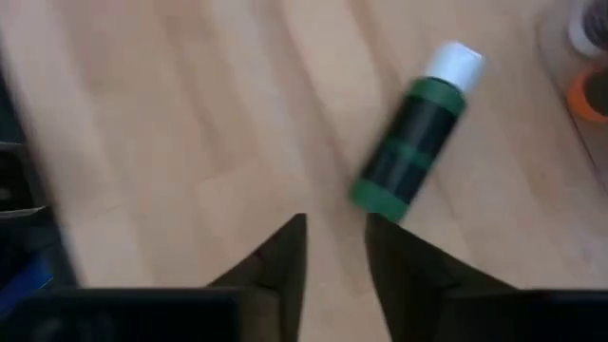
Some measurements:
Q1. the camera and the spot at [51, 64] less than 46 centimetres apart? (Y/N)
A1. Y

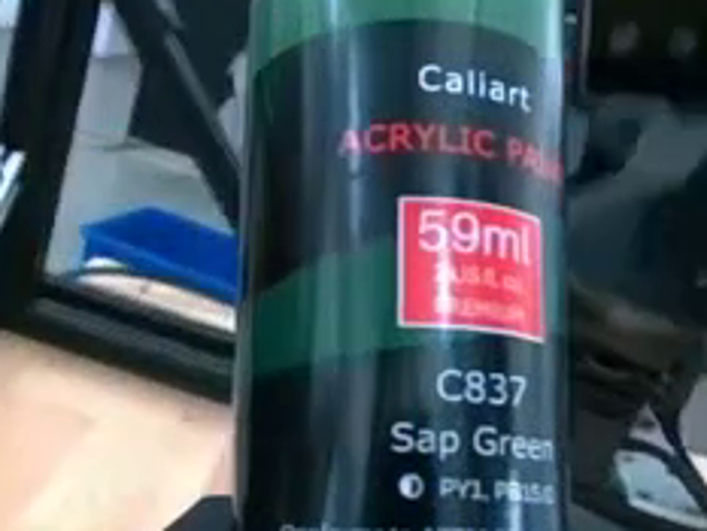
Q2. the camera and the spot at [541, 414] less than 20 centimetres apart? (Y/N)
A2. Y

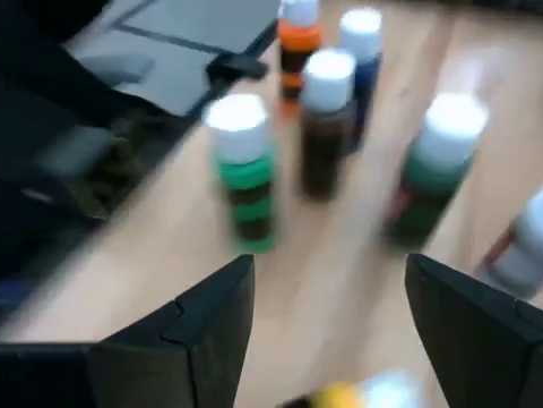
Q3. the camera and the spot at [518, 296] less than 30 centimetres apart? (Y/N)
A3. Y

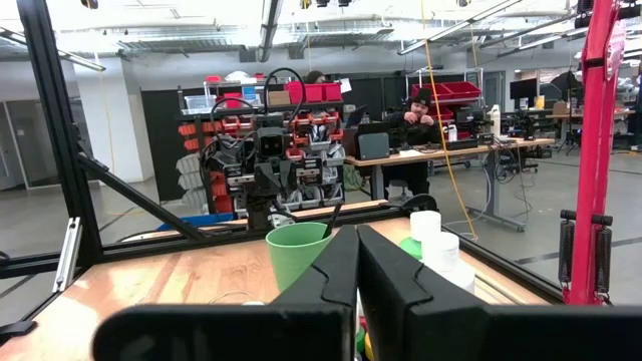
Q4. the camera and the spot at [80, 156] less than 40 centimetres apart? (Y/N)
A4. N

